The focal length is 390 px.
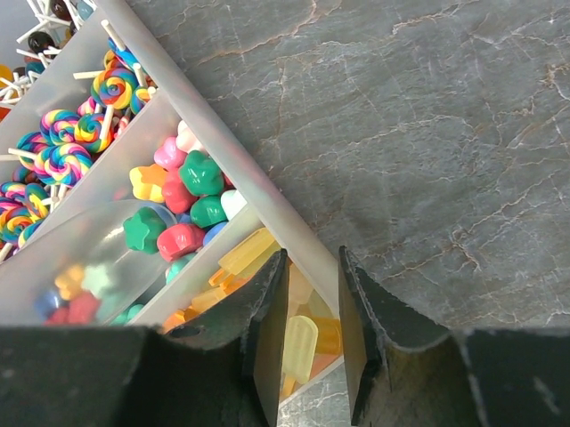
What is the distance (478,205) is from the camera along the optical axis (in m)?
0.176

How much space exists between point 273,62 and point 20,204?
186 mm

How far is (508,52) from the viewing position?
178 mm

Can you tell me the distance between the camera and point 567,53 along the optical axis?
0.550 feet

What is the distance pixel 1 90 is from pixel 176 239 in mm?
175

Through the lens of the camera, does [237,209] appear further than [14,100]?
No

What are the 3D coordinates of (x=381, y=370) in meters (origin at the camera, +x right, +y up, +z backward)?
(0.014, -0.022, -0.053)

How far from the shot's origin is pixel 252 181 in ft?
0.595

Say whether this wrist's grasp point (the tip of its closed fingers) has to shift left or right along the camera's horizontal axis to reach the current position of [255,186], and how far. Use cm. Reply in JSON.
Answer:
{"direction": "left", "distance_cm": 2.4}

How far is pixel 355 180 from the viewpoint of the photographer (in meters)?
0.201

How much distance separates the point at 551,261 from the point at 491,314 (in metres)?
0.036

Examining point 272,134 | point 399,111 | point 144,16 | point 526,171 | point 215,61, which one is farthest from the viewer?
point 144,16

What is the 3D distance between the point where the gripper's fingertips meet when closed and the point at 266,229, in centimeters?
3.6

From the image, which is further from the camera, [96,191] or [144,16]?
[144,16]

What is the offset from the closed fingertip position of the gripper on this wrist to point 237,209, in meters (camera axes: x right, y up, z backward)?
(-0.033, 0.019, -0.034)

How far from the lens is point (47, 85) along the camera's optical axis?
9.16 inches

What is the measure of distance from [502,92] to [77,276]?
0.259 metres

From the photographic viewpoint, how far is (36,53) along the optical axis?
0.260 metres

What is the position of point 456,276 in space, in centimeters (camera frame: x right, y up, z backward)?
(8.2, -3.0, -17.7)

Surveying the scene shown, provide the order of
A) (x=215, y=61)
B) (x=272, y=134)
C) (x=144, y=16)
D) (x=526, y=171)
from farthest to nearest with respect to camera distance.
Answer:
(x=144, y=16), (x=215, y=61), (x=272, y=134), (x=526, y=171)

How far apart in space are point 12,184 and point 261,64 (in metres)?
0.174

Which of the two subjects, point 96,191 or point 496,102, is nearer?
point 496,102

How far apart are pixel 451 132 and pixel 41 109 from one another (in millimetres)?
234

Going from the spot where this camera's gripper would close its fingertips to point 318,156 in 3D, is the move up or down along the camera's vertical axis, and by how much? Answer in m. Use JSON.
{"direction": "up", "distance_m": 0.049}

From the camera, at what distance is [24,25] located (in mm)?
262

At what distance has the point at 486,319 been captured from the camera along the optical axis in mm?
169

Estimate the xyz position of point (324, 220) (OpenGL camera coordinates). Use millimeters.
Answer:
(22, -4, -206)
